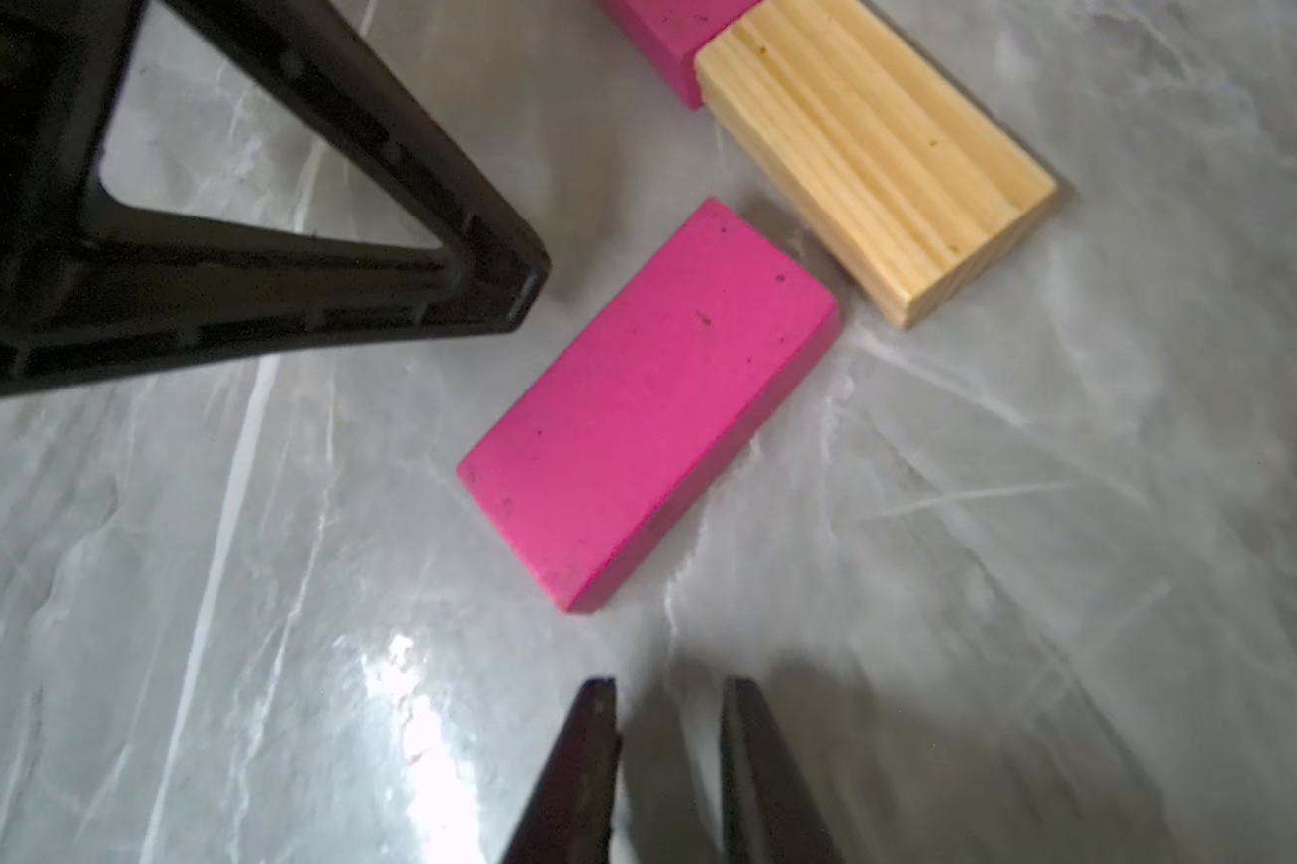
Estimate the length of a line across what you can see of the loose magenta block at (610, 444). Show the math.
True size ≈ 5.9 cm
Edges: (515, 552), (782, 251)
Apparent size = √((782 − 515)² + (552 − 251)²) = 402 px
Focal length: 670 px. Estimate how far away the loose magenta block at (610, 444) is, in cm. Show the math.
Distance = focal length × true size / apparent size = 670 × 5.9 / 402 = 9.8 cm
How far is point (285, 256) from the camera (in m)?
0.099
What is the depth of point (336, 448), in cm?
12.9
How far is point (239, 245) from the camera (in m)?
0.099
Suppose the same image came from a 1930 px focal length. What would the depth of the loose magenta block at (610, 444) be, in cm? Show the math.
Distance = focal length × true size / apparent size = 1930 × 5.9 / 402 = 28.3 cm
